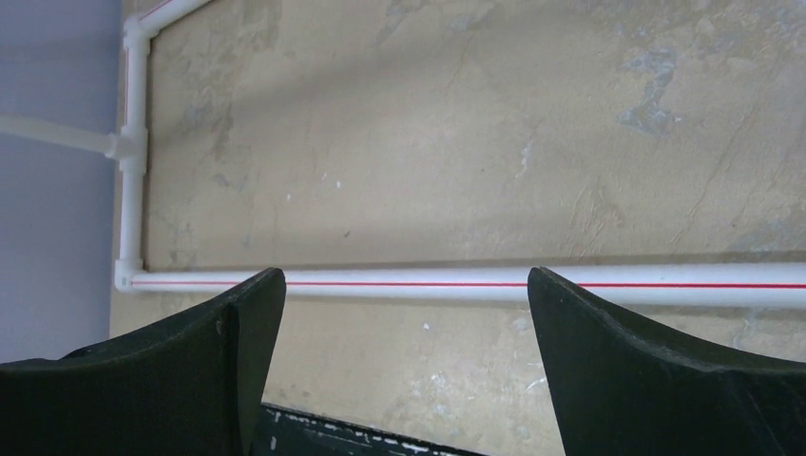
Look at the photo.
What forward distance along the gripper's axis separates the fingertips from the white pipe at [768, 284] in meters? Leave out the unit.
0.036

The white pipe at [768, 284]: left or right of the hand?
right

